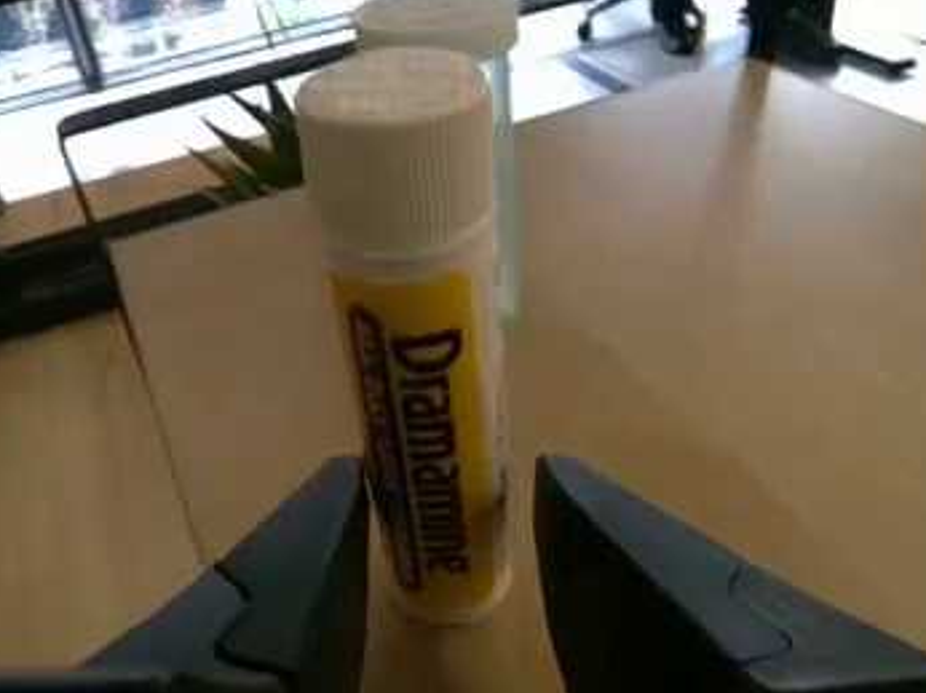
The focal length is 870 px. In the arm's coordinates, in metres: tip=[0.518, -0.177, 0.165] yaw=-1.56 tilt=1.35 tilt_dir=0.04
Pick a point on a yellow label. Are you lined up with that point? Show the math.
Yellow label: pixel (408, 322)
Spot straight below the gripper: (466, 490)
Gap right in the image ≈ -0.004 m
Gap up in the image ≈ -0.011 m (measured in the arm's xy plane; from this camera angle, the point appears above the landing spot)
Image right, in the arm's axes = (cos(yaw), sin(yaw)) = (cos(-1.56), sin(-1.56)) = (0.011, -1.000)
Image up, in the arm's axes = (-sin(yaw), cos(yaw)) = (1.000, 0.011)
Move = gap right × image right + gap up × image up = -0.004 × (0.011, -1.000) + (-0.011) × (1.000, 0.011) = (-0.011, 0.004) m
Goal = tip + move = (0.518, -0.177) + (-0.011, 0.004) = (0.507, -0.173) m
Distance to move = √((-0.011)² + 0.004²) = 0.012 m
Lined up (within 0.02 m)? 0.012 < 0.02, so yes
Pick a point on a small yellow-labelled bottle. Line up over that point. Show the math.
Small yellow-labelled bottle: pixel (397, 129)
Spot straight below the gripper: (466, 490)
Gap right in the image ≈ -0.002 m
Gap up in the image ≈ -0.012 m (measured in the arm's xy plane; from this camera angle, the point appears above the landing spot)
Image right, in the arm's axes = (cos(yaw), sin(yaw)) = (cos(-1.56), sin(-1.56)) = (0.011, -1.000)
Image up, in the arm's axes = (-sin(yaw), cos(yaw)) = (1.000, 0.011)
Move = gap right × image right + gap up × image up = -0.002 × (0.011, -1.000) + (-0.012) × (1.000, 0.011) = (-0.012, 0.002) m
Goal = tip + move = (0.518, -0.177) + (-0.012, 0.002) = (0.506, -0.175) m
Distance to move = √((-0.012)² + 0.002²) = 0.012 m
Lined up already (within 0.02 m)? 0.012 < 0.02, so yes
